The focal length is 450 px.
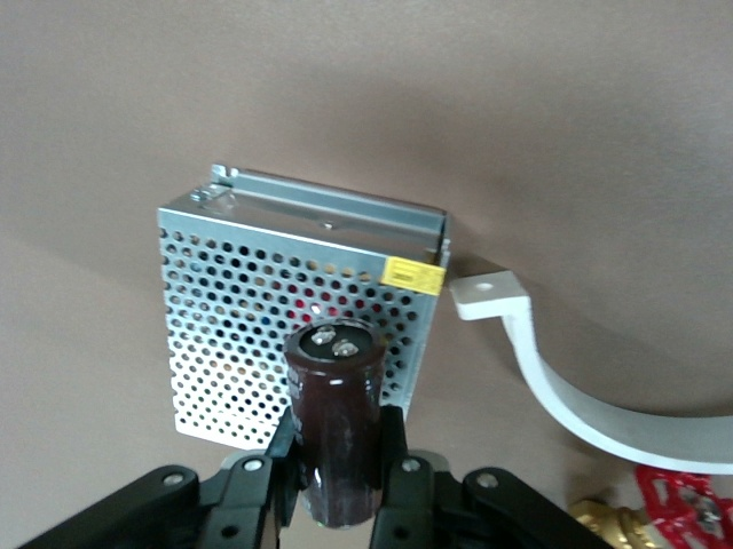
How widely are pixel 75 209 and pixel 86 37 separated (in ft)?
0.24

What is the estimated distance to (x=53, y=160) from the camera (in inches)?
7.50

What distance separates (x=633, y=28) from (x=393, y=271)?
105mm

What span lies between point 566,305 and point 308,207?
111mm

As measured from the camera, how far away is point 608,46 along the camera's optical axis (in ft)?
0.45

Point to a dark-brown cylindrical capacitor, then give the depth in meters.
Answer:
(335, 418), 0.119 meters

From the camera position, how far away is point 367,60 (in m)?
0.15

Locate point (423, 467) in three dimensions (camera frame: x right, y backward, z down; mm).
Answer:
(14, -117, 50)

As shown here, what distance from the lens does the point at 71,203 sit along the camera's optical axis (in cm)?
19.9

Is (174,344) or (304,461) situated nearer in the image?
(304,461)

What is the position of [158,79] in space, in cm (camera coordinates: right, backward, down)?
(-8.0, -16.7, -7.6)

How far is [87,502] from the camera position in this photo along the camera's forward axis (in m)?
0.31

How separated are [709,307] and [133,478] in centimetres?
33.1

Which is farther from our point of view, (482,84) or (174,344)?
(174,344)

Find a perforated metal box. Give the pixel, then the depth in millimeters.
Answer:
[263,308], 160 millimeters

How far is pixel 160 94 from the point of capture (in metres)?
0.17

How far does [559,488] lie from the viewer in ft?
0.74

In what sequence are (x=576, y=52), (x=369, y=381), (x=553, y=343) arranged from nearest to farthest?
(x=369, y=381), (x=576, y=52), (x=553, y=343)

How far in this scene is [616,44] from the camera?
0.452 feet
